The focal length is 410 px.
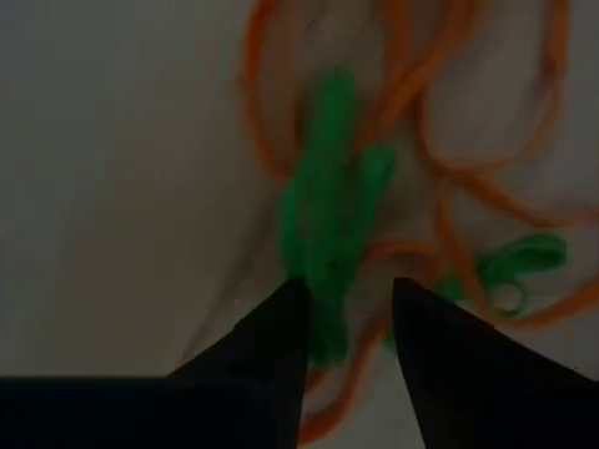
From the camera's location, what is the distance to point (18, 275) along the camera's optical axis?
0.113 metres

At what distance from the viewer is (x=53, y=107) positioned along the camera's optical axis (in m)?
0.105

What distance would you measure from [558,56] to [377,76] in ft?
0.167

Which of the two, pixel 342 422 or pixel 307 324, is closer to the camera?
pixel 307 324

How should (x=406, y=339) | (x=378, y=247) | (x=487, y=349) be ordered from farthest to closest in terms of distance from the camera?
(x=378, y=247), (x=406, y=339), (x=487, y=349)

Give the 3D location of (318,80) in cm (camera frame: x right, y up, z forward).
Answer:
(0.5, 3.8, 10.6)

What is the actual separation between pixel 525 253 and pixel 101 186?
12.2 centimetres

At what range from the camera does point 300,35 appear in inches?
4.08

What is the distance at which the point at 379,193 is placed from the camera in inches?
4.32

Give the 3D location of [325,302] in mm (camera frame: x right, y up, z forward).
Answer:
(7, -21, 111)

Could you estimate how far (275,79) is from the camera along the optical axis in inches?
4.16

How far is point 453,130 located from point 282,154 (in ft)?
0.157

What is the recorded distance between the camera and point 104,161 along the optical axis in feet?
0.355

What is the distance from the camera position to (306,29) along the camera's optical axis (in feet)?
0.340

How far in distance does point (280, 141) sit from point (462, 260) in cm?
6.2

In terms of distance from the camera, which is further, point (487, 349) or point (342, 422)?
point (342, 422)

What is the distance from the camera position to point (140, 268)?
11.5 centimetres
